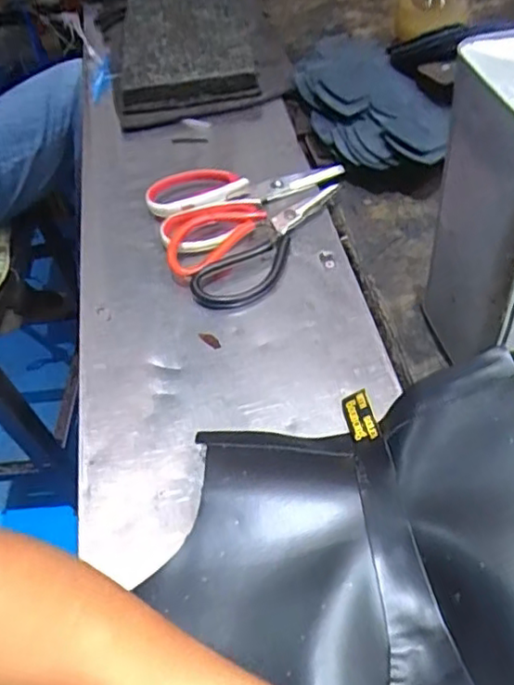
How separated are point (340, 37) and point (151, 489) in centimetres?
64.5

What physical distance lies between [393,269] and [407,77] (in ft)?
0.768

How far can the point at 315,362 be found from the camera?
50.0 centimetres

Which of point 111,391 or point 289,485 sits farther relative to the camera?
point 111,391

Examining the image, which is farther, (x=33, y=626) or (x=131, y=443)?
(x=131, y=443)

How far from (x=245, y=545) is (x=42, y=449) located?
2.812 ft

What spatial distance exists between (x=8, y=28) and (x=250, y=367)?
37.22 inches

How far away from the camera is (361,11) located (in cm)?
86.2

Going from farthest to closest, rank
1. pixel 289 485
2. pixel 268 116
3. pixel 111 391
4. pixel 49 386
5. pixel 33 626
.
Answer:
pixel 49 386 → pixel 268 116 → pixel 111 391 → pixel 289 485 → pixel 33 626

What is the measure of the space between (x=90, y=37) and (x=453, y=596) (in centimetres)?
89.9

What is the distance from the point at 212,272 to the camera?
57.5cm

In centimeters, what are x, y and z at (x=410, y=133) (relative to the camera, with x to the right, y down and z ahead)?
(14.7, -20.0, 59.8)

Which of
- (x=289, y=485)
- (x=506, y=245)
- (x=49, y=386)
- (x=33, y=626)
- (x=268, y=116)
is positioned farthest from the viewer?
(x=49, y=386)

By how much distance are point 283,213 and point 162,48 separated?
0.329 meters

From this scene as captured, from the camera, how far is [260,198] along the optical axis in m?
0.625

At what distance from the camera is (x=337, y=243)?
586 millimetres

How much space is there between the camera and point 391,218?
0.607 m

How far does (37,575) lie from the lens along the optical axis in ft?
0.864

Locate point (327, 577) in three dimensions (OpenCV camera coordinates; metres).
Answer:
(0.042, 0.140, 0.375)

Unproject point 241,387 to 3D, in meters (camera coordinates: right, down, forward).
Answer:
(-0.012, 0.036, 0.500)

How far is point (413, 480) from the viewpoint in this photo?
1.319ft

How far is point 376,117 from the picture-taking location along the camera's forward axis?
0.618m
